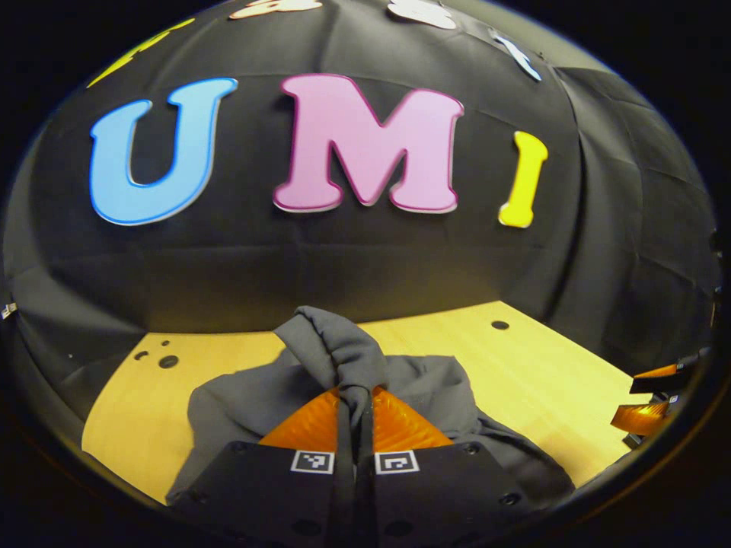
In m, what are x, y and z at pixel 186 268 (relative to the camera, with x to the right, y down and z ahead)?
(-0.353, -0.016, 0.390)

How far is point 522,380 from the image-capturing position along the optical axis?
14.34 inches

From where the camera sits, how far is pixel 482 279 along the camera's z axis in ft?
2.010

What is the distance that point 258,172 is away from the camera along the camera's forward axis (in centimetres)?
34.5

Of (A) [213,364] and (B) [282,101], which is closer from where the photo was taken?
(B) [282,101]

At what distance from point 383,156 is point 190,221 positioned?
1.202 ft

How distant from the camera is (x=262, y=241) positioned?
412mm

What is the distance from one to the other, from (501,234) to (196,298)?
2.426ft

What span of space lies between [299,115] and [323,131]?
53 mm

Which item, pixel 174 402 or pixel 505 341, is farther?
pixel 505 341

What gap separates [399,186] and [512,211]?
0.322 meters

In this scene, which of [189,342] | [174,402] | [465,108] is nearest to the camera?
[174,402]

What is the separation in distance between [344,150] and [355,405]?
1.304ft

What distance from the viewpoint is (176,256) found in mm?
370

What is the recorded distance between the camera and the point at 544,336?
509mm

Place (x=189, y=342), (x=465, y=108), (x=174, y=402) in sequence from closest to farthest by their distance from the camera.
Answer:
(x=174, y=402) → (x=465, y=108) → (x=189, y=342)

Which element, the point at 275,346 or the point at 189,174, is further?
the point at 275,346

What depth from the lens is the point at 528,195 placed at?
0.505 meters

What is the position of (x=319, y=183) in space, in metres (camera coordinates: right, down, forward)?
(-0.076, -0.173, 0.380)

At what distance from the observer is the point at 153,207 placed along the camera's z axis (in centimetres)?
29.7

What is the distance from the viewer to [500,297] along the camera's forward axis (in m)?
0.681

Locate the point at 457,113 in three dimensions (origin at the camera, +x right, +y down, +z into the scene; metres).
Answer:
(0.185, -0.361, 0.359)

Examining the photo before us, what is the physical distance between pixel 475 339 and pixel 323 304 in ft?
1.216
